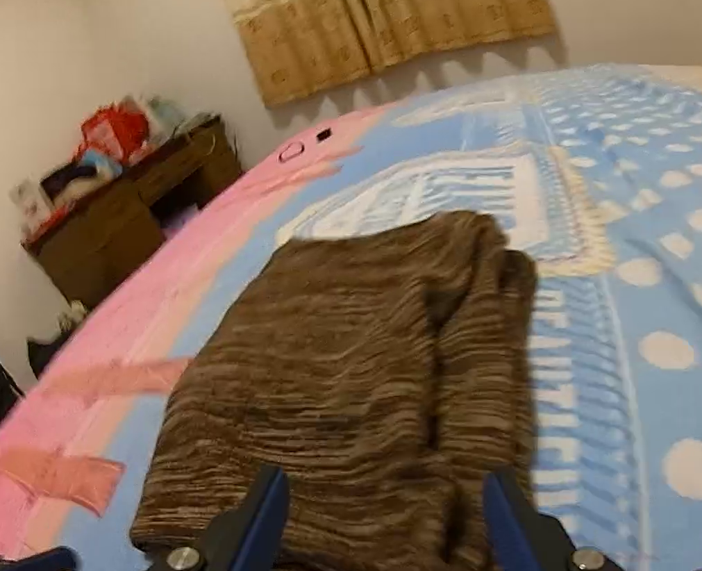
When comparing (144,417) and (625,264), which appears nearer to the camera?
(625,264)

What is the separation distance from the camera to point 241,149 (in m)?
2.258

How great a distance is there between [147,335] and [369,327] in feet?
0.943

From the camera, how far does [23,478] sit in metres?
0.287

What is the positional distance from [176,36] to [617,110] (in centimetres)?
223.7

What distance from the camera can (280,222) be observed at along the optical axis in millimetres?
529

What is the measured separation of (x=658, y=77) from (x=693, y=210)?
0.715 meters

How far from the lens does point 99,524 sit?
0.682 ft

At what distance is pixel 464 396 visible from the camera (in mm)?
173

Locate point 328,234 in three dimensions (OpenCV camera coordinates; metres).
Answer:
(-0.023, -0.052, 0.429)

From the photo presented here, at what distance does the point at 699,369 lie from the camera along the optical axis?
14.7 centimetres

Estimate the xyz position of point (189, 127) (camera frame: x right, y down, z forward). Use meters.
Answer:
(-0.814, -0.831, 1.952)

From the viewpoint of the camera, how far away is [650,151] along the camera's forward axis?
35.4 cm

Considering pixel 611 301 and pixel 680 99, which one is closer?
pixel 611 301

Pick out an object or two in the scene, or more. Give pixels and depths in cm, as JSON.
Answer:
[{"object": "dark wooden desk", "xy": [130, 222], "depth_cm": 156.1}]

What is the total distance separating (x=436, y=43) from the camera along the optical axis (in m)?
1.649

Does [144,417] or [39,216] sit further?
[39,216]

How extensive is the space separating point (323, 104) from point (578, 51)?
1236mm
